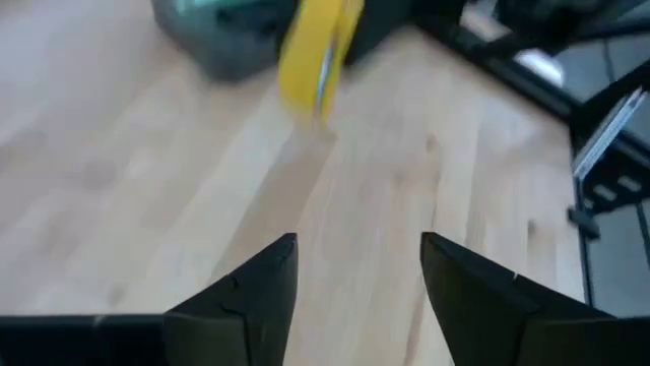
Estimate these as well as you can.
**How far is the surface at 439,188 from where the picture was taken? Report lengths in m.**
0.40 metres

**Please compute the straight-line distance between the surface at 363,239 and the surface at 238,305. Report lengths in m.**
0.28 metres

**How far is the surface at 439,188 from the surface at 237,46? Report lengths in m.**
0.28 metres

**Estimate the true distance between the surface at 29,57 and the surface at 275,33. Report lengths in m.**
0.22 metres

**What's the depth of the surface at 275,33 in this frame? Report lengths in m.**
0.34 metres

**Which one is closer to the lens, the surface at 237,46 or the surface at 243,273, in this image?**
The surface at 243,273

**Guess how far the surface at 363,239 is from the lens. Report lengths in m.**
0.33 metres

